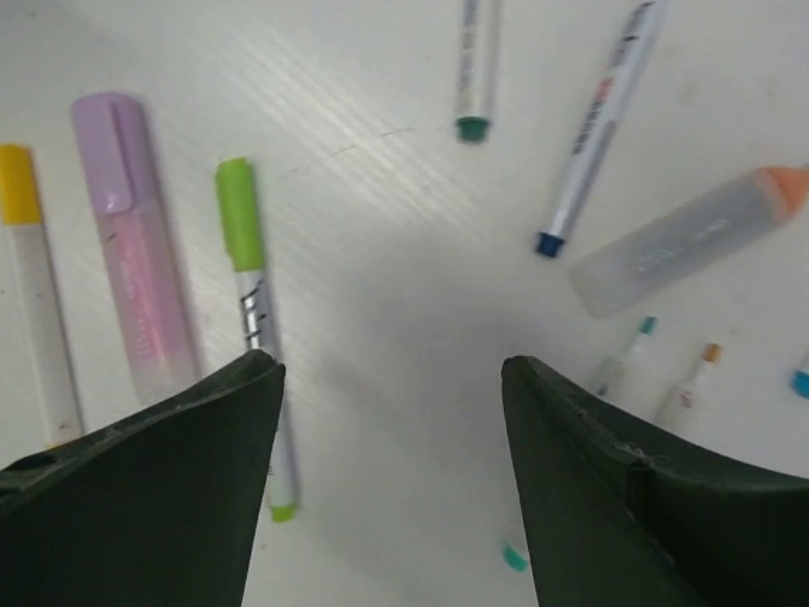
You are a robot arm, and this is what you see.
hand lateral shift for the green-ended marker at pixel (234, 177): left 6 centimetres
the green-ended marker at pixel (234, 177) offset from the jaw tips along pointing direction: 8 centimetres
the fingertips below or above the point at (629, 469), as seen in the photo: above
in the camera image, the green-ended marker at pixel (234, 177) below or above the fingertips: above
